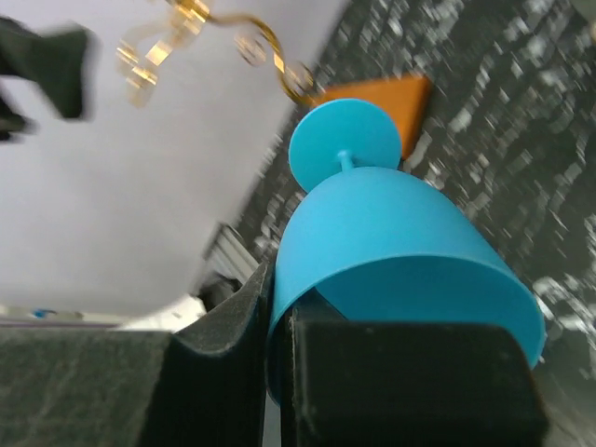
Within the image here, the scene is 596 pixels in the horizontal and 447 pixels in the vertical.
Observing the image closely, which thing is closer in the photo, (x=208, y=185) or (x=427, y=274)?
(x=427, y=274)

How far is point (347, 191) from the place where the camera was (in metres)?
0.127

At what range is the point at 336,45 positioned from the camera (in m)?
0.711

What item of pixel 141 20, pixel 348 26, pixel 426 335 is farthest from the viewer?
pixel 348 26

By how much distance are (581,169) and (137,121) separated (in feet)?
2.144

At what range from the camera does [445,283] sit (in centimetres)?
14.5

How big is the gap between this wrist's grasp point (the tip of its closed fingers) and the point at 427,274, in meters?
0.061

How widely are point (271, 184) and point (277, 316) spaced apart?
2.168 ft

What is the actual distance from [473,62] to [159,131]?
530mm

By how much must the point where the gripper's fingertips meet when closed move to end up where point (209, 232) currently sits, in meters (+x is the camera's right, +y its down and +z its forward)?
(-0.194, -0.005, 0.675)

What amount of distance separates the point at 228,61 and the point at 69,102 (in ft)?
1.544

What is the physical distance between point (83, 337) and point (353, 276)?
0.136 meters

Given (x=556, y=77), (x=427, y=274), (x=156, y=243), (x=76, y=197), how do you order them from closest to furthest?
(x=427, y=274) → (x=556, y=77) → (x=76, y=197) → (x=156, y=243)

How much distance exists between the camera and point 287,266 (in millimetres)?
114

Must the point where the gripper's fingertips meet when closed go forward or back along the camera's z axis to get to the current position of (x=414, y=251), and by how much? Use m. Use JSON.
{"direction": "back", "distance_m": 0.060}

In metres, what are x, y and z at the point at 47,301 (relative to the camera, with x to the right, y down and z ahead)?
(-0.489, 0.144, 0.704)

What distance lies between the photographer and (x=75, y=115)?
278mm

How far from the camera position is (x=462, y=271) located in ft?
0.450

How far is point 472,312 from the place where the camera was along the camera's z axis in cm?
13.7

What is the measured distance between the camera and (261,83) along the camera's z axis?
73.8 centimetres

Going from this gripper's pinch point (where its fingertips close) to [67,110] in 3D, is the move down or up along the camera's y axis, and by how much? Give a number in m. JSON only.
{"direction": "up", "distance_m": 0.105}

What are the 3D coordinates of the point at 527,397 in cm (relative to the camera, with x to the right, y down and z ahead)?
(1.9, 1.4, 3.1)

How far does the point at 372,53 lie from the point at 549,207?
402 mm

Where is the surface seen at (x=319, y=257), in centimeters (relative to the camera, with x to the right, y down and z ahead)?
(0.6, 0.8, 10.1)

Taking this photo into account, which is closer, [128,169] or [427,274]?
[427,274]

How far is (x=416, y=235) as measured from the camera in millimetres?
96

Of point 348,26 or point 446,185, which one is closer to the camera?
point 446,185
